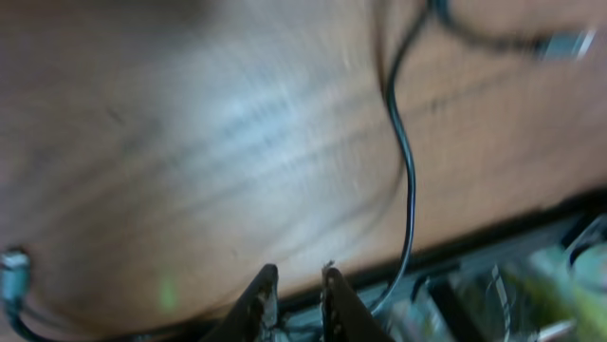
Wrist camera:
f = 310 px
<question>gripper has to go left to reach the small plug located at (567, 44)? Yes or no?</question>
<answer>No</answer>
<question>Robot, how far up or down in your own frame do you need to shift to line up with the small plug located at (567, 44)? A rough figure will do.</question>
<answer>0.06 m up</answer>
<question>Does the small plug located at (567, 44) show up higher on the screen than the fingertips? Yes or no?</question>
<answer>Yes</answer>
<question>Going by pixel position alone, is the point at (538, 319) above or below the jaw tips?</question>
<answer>Below</answer>
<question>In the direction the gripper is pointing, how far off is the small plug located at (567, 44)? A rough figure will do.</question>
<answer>Approx. 0.10 m</answer>
